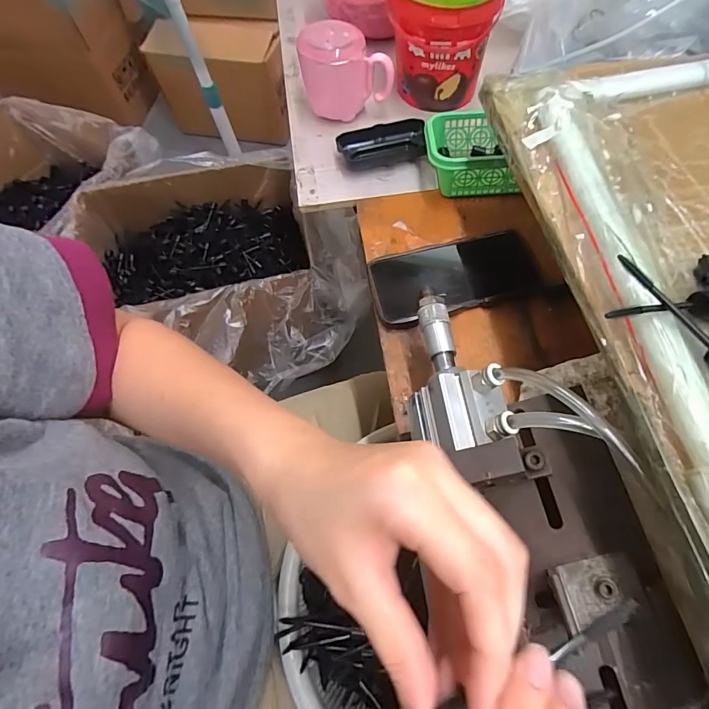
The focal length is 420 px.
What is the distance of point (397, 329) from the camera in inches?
15.67

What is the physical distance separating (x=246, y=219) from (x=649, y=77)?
82.4 centimetres

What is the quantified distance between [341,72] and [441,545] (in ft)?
1.663

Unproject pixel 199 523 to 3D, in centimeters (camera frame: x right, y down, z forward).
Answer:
(-11.6, 12.7, 35.4)

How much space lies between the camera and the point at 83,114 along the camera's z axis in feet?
3.285

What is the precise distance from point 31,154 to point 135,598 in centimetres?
133.2

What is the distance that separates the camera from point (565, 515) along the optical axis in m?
0.274

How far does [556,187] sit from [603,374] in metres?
0.146

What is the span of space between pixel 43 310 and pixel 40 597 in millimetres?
138

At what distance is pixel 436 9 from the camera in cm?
40.6

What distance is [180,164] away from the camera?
910 millimetres

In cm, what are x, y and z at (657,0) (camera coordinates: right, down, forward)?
(26.7, -31.3, 31.6)

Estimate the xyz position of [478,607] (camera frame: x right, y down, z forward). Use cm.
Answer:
(4.2, 8.2, 14.0)

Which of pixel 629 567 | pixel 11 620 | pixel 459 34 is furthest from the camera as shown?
pixel 459 34

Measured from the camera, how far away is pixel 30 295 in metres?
0.243

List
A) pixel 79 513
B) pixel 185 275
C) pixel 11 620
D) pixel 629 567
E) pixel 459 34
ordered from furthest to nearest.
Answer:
pixel 185 275
pixel 459 34
pixel 629 567
pixel 79 513
pixel 11 620

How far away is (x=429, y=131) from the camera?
44.8cm

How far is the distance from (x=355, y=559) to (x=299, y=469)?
0.046 metres

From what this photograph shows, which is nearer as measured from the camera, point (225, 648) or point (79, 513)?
point (79, 513)

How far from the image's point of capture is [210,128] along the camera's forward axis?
5.047 ft

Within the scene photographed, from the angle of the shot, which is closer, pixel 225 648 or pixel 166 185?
pixel 225 648

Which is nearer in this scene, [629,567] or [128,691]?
[128,691]

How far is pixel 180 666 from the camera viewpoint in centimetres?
28.8
